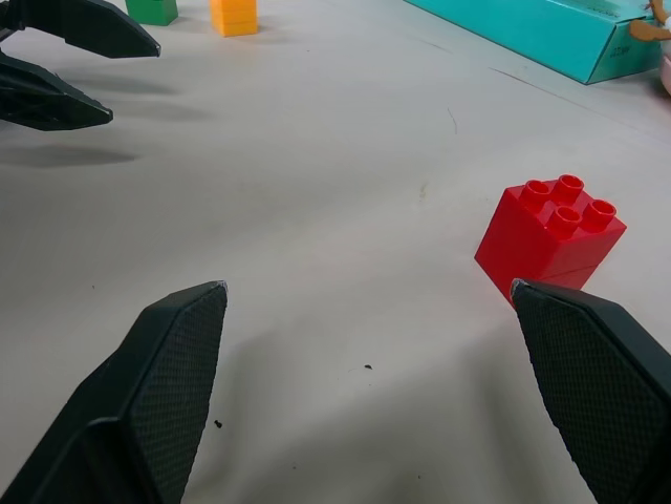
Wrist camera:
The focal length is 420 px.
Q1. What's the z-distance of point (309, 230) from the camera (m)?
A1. 0.170

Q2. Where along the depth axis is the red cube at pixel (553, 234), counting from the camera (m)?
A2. 0.126

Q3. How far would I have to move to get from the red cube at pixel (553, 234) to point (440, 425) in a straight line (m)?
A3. 0.067

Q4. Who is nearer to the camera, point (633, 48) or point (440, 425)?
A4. point (440, 425)

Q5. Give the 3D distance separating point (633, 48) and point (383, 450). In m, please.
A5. 0.379

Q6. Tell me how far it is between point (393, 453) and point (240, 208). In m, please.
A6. 0.116

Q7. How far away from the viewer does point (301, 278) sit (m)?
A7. 0.150

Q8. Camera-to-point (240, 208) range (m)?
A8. 0.179

